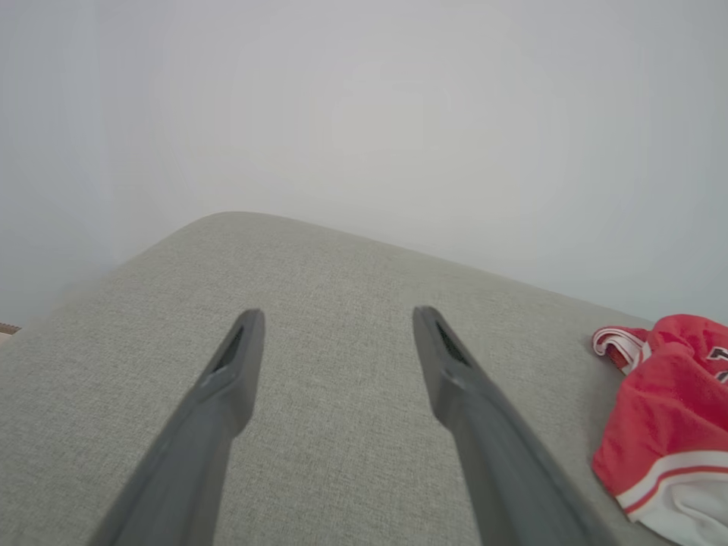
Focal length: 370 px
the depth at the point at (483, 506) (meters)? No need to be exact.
~0.06 m
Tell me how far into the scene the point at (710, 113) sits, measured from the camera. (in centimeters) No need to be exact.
~54 cm
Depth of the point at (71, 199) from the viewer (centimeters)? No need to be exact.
~65 cm
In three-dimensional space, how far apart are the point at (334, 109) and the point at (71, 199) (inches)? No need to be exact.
~21 in
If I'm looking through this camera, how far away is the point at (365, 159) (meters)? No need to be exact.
~0.59 m
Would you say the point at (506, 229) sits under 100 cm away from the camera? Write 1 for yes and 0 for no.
1
